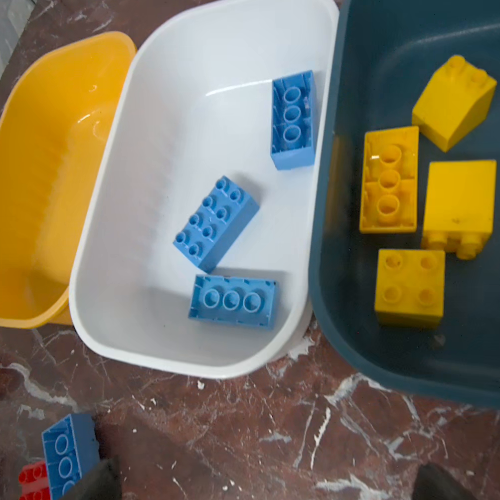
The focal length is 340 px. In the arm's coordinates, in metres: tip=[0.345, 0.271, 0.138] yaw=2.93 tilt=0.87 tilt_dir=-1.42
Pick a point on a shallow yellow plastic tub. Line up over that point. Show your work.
Shallow yellow plastic tub: at (12, 260)
Spot straight below the gripper: (339, 440)
Offset right in the image ≈ -0.302 m
Offset up in the image ≈ 0.148 m
Image right, in the arm's axes = (cos(yaw), sin(yaw)) = (cos(2.93), sin(2.93)) = (-0.978, 0.210)
Image up, in the arm's axes = (-sin(yaw), cos(yaw)) = (-0.210, -0.978)
Move = offset right × image right + offset up × image up = -0.302 × (-0.978, 0.210) + 0.148 × (-0.210, -0.978) = (0.264, -0.208) m
Target = tip + move = (0.345, 0.271) + (0.264, -0.208) = (0.609, 0.063) m
Length of the move = √(0.264² + (-0.208)²) = 0.336 m
Lined up to begin with (within 0.02 m)? 0.336 ≥ 0.02, so no
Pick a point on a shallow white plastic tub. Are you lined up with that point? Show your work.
Shallow white plastic tub: at (192, 120)
Spot straight below the gripper: (339, 440)
Offset right in the image ≈ -0.110 m
Offset up in the image ≈ 0.249 m
Image right, in the arm's axes = (cos(yaw), sin(yaw)) = (cos(2.93), sin(2.93)) = (-0.978, 0.210)
Image up, in the arm's axes = (-sin(yaw), cos(yaw)) = (-0.210, -0.978)
Move = offset right × image right + offset up × image up = -0.110 × (-0.978, 0.210) + 0.249 × (-0.210, -0.978) = (0.055, -0.267) m
Target = tip + move = (0.345, 0.271) + (0.055, -0.267) = (0.400, 0.004) m
Length of the move = √(0.055² + (-0.267)²) = 0.273 m
Lined up (within 0.02 m)? 0.273 ≥ 0.02, so no
